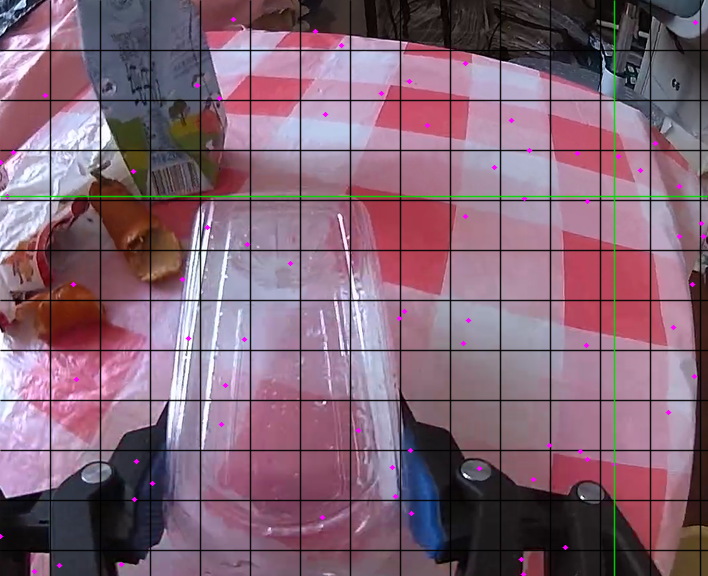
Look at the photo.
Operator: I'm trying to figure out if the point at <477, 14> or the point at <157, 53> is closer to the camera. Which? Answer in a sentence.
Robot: The nearer to the camera, of the point at <477, 14> and the point at <157, 53>, is the point at <157, 53>.
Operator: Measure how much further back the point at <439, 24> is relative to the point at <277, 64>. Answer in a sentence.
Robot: The range offset of the point at <439, 24> beyond the point at <277, 64> is 793 mm.
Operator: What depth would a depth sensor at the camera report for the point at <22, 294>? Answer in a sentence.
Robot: The point at <22, 294> is at a depth of 165 mm.
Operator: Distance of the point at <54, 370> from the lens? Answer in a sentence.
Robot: The range from the camera to the point at <54, 370> is 151 mm.
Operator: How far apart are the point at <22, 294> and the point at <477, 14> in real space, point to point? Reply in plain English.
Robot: Straight-line distance, the point at <22, 294> to the point at <477, 14>: 1382 mm.
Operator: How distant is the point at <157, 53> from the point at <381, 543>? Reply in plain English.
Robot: Straight-line distance, the point at <381, 543> to the point at <157, 53>: 200 mm.
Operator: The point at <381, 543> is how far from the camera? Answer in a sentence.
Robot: The point at <381, 543> is at a depth of 70 mm.
